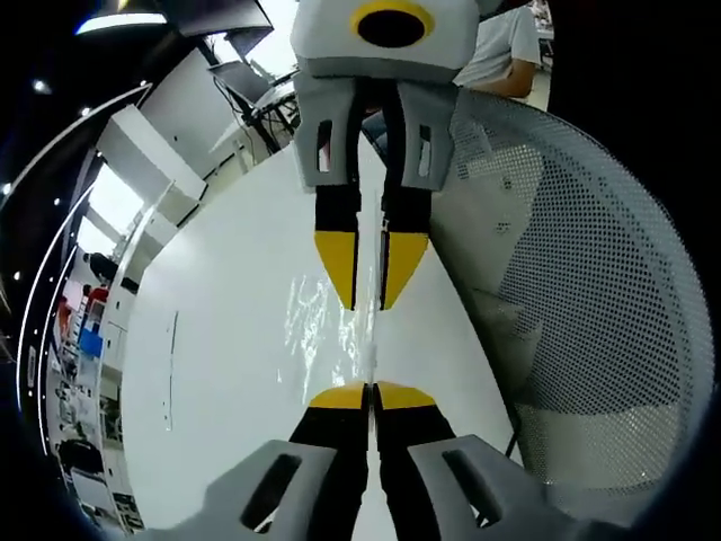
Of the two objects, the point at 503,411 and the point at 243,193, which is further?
the point at 243,193

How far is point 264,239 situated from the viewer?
1.395ft

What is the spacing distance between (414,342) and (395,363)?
28mm

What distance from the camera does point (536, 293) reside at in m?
0.17

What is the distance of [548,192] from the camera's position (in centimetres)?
13.9

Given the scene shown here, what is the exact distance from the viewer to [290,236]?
0.40 metres

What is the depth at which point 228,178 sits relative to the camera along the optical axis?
10.236 feet

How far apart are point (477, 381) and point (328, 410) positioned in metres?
0.17

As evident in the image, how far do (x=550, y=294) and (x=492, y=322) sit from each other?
0.247ft

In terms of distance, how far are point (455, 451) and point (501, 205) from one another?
20.3 cm

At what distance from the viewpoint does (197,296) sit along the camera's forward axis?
43.8 centimetres

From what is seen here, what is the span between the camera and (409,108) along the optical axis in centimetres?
9.8

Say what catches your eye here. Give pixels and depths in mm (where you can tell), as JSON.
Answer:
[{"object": "clear plastic zip bag", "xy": [327, 322]}, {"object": "mesh chair", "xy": [586, 293]}, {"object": "white table", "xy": [225, 338], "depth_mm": 338}]

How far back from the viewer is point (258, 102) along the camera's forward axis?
0.57 metres

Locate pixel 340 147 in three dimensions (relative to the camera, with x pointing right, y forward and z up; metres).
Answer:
(-0.013, 0.107, 0.062)

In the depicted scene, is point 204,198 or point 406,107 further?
point 204,198

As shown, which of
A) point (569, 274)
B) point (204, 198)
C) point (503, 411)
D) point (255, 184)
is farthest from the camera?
point (204, 198)

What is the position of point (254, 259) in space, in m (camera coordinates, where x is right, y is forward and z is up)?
(-0.211, 0.407, 0.021)
